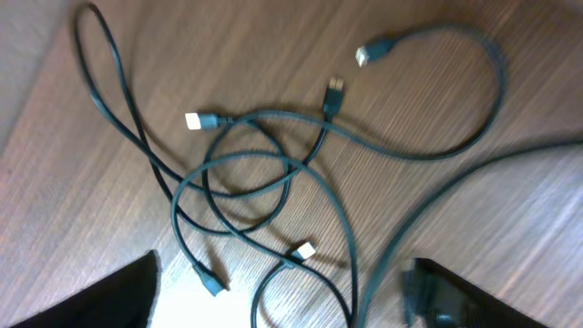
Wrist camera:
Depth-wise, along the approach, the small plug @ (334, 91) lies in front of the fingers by 0.195 m.
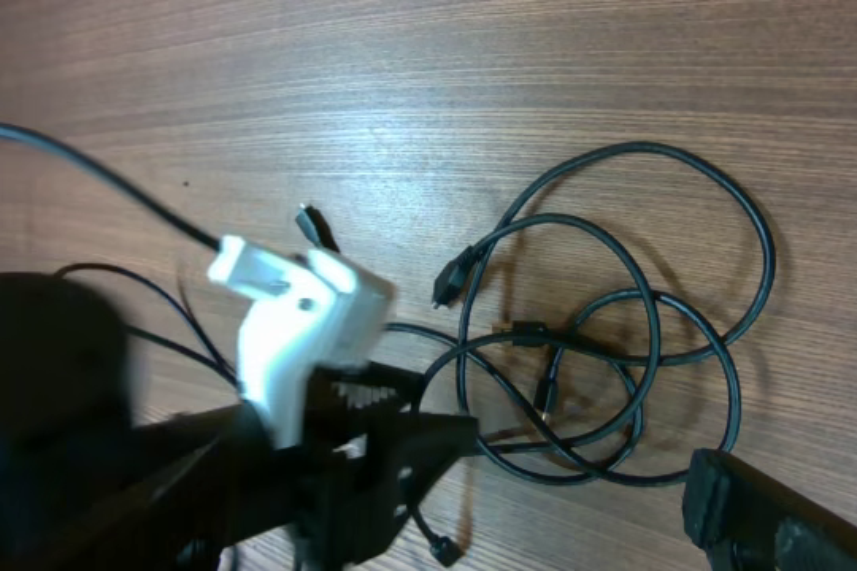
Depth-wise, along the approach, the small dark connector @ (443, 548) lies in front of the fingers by 0.170 m.
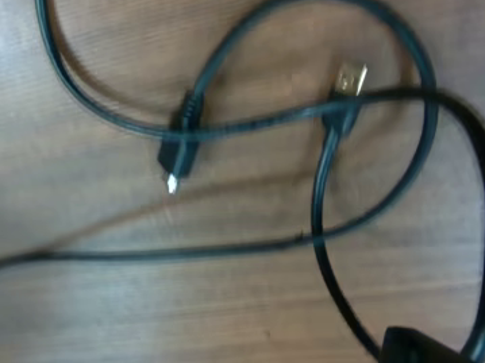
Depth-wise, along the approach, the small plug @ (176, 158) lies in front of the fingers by 0.139 m.
